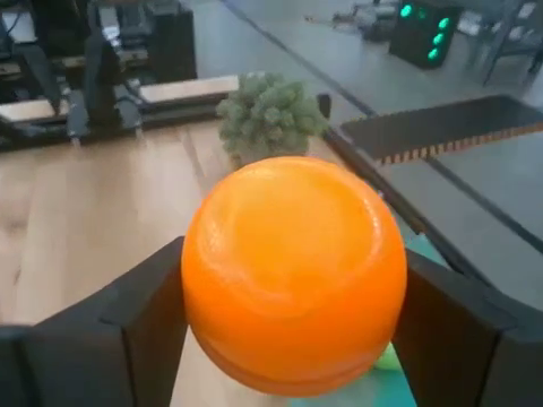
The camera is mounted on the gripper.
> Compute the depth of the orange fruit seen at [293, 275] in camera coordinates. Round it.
0.08 m.
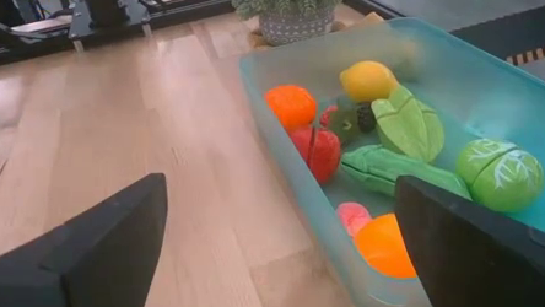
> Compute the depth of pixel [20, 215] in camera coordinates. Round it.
0.32 m.
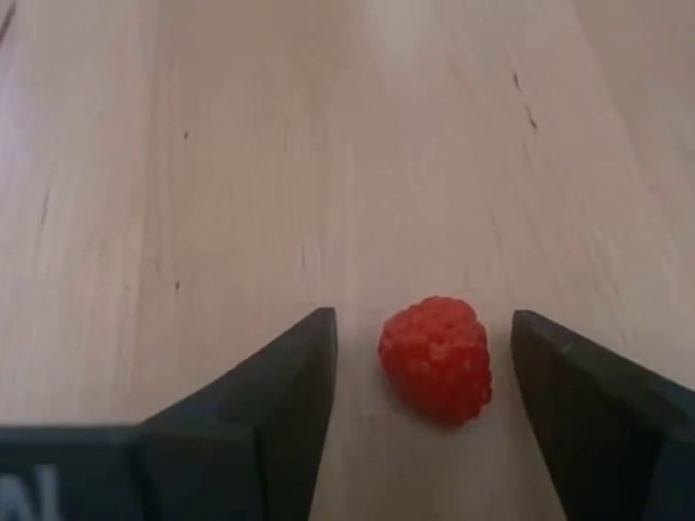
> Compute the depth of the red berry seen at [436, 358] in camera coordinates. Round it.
0.09 m.
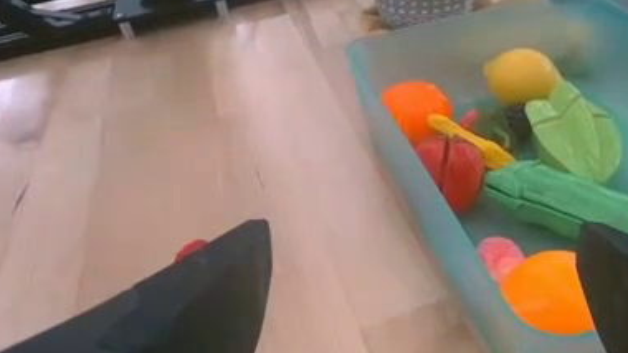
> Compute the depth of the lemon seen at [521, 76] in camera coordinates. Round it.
0.35 m.
